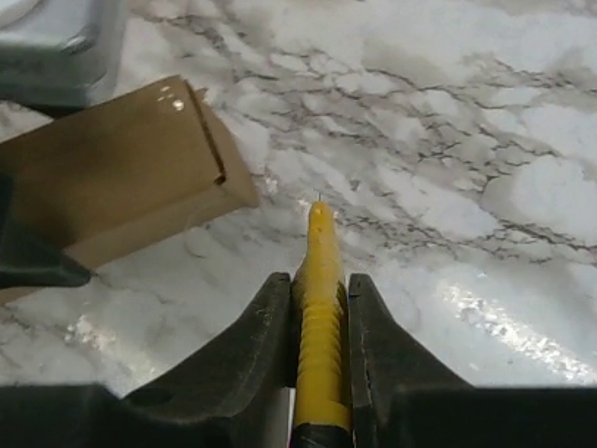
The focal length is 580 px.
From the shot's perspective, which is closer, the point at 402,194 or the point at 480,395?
the point at 480,395

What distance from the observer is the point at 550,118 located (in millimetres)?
332

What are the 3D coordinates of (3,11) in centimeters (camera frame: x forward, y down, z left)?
(12.5, -4.5, 6.2)

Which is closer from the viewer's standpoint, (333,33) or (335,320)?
(335,320)

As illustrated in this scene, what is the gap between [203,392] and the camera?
7.8 centimetres

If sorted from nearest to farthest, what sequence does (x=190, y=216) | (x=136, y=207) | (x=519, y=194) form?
1. (x=136, y=207)
2. (x=190, y=216)
3. (x=519, y=194)

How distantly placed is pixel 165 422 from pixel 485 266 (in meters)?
0.305

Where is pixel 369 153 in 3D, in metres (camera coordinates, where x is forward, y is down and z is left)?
(0.342, -0.042, -0.043)

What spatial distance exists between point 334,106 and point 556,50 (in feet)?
0.460

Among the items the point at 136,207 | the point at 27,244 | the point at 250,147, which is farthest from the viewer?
the point at 250,147

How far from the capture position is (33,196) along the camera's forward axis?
258mm

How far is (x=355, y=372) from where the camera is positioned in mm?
87

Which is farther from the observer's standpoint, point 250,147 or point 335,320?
point 250,147

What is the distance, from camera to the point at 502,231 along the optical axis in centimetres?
32.6

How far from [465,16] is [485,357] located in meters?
0.206

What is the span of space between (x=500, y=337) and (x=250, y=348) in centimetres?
25.6

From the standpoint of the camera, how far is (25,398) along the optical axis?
0.119 ft

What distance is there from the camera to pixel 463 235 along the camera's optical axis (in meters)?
0.328

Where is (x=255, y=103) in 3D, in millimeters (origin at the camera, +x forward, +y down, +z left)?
(354, -74, 26)

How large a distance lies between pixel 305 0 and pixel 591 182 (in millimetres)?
207

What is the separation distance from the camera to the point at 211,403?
7.3 cm

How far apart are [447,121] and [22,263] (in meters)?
0.238

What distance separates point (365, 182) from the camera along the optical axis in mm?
339
